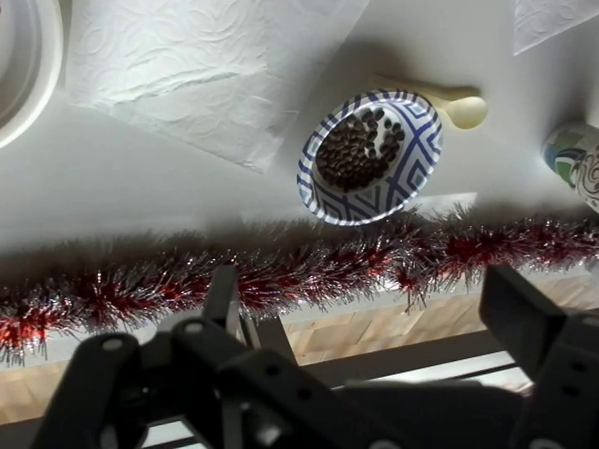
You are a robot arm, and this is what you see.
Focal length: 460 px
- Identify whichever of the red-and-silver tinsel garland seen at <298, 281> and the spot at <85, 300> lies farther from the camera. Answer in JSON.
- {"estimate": "red-and-silver tinsel garland seen at <298, 281>"}
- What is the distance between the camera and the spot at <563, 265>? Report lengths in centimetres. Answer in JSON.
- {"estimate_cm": 66.2}
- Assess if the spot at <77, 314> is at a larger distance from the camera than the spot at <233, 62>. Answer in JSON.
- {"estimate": true}
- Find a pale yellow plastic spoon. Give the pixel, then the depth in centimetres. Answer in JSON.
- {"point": [465, 114], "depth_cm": 47.8}
